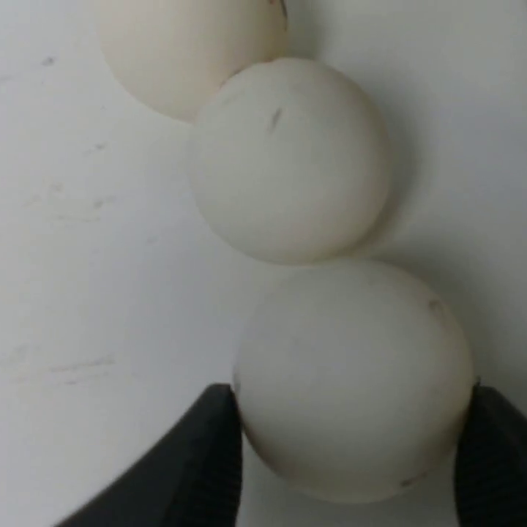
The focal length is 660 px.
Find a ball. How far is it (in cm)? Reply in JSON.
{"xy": [355, 370], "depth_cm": 9.7}
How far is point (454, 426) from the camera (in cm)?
10.4
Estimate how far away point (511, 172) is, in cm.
14.5
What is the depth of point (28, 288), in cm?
14.4
